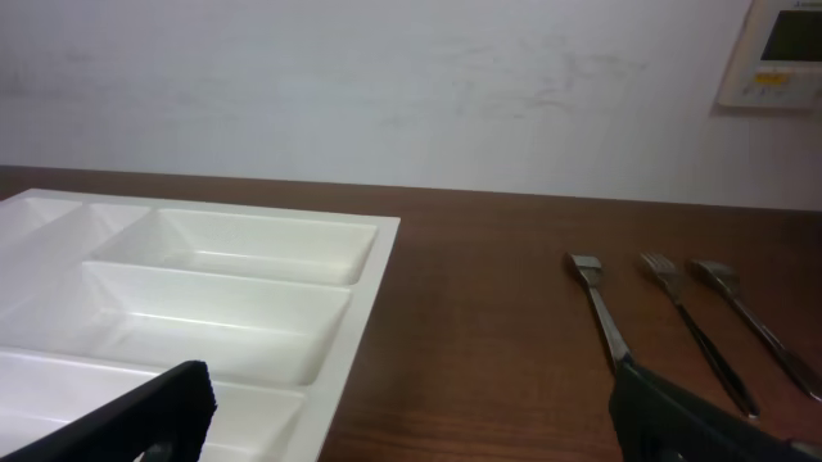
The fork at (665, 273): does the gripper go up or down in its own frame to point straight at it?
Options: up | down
down
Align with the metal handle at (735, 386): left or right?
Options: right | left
right
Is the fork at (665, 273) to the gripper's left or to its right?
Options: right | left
right
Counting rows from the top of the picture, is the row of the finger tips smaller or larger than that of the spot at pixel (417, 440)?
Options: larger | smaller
smaller
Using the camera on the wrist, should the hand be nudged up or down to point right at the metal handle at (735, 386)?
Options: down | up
down
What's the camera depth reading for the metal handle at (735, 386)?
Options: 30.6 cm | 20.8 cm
30.6 cm
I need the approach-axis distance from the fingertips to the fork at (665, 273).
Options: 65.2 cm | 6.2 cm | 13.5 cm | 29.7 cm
29.7 cm
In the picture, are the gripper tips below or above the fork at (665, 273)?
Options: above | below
below
